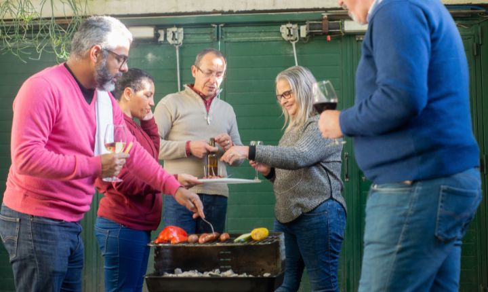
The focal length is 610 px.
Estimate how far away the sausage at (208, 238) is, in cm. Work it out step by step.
Endpoints: (198, 239), (219, 234)
Real size ~ 9.9 cm
Size in pixels = sqrt((219 - 198)**2 + (239 - 234)**2) = 22 px
Depth = focal length * real size / size in pixels = 610 * 9.9 / 22 = 274.5 cm
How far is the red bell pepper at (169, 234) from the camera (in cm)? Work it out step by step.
Endpoints: (154, 240), (187, 239)
Real size ~ 14.8 cm
Size in pixels = sqrt((187 - 154)**2 + (240 - 239)**2) = 33 px
Depth = focal length * real size / size in pixels = 610 * 14.8 / 33 = 273.6 cm
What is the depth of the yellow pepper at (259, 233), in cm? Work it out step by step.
Endpoints: (250, 234), (269, 234)
Real size ~ 8.1 cm
Size in pixels = 269 - 250 = 19 px
Depth = focal length * real size / size in pixels = 610 * 8.1 / 19 = 260.1 cm
